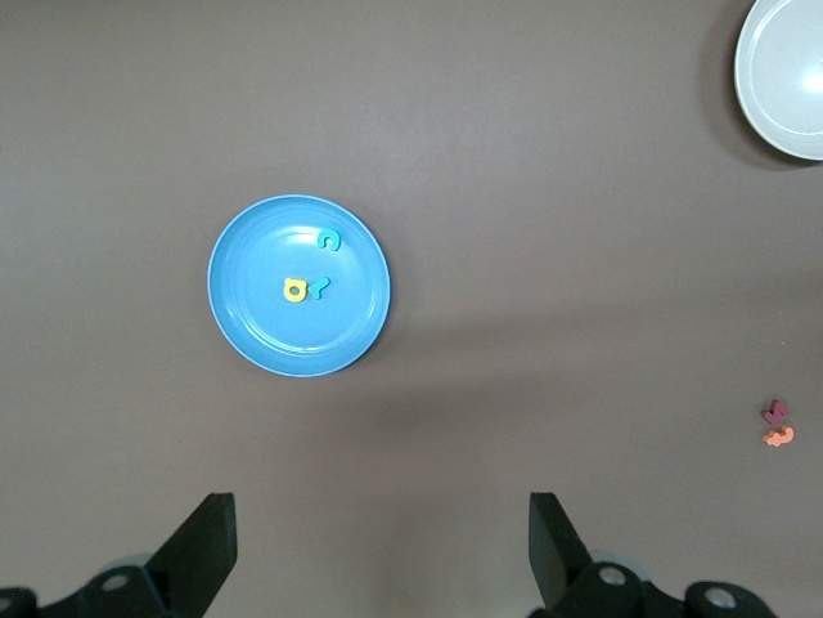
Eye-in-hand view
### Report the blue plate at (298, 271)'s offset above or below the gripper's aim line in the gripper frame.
up 7.6 cm

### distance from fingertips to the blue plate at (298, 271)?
~41.7 cm

